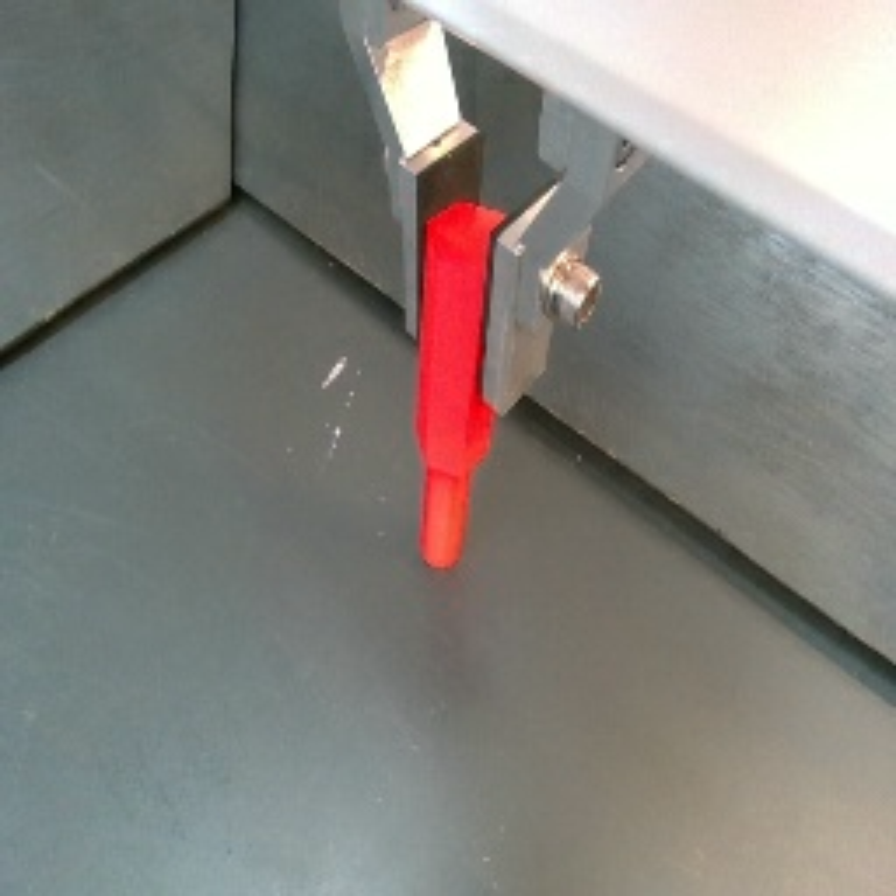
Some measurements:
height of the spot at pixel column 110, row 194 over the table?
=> 1.0in
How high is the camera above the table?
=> 6.7in
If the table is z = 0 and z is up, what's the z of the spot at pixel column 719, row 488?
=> 0.7in
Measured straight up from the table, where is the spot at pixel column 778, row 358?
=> 1.8in
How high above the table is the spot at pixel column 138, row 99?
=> 1.8in
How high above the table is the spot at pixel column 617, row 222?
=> 2.1in
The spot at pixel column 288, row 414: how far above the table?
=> 0.0in
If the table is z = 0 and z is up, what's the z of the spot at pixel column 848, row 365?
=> 2.0in
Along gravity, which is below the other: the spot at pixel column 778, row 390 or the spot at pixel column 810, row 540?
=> the spot at pixel column 810, row 540
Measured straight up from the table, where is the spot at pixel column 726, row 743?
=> 0.0in
